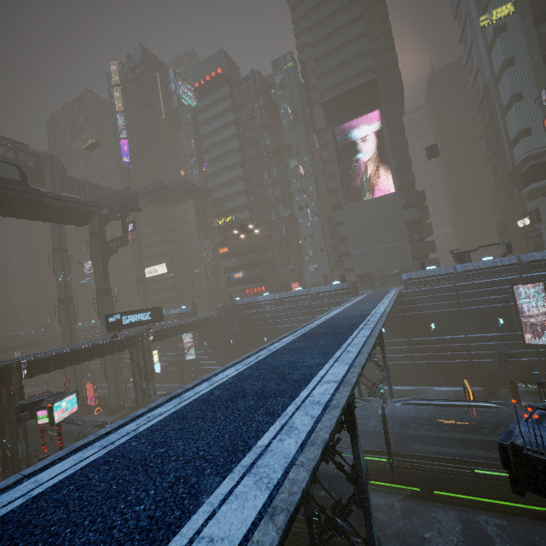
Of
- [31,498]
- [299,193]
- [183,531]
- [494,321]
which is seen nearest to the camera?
[183,531]

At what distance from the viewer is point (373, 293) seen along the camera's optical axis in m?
37.3

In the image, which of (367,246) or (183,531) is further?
(367,246)

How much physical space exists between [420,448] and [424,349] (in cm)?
1744

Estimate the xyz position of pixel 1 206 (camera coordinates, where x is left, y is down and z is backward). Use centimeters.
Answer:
(2953, -728, -2967)

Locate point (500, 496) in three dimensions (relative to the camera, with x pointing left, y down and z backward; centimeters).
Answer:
(-1381, 1360, -1658)

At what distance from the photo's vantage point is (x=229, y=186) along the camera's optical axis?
58.0 m

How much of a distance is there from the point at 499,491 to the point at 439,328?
18.7 m

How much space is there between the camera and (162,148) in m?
72.7

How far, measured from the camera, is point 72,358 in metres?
28.5

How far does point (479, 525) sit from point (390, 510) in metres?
4.91

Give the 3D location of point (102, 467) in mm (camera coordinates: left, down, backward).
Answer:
(2815, 3210, -4516)

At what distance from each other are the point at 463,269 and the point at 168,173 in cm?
7032

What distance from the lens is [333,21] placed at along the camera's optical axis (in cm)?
4591

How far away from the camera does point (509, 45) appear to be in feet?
146

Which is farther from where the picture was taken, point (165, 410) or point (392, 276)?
point (392, 276)

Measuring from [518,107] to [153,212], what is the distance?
250 feet

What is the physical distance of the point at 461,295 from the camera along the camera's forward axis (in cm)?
3164

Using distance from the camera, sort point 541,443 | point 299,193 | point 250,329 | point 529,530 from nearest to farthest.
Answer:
1. point 541,443
2. point 529,530
3. point 250,329
4. point 299,193

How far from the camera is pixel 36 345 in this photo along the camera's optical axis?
70.2 m

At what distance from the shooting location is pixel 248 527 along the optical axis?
291cm

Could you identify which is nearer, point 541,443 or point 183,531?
point 183,531

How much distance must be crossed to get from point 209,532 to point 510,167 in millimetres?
68637
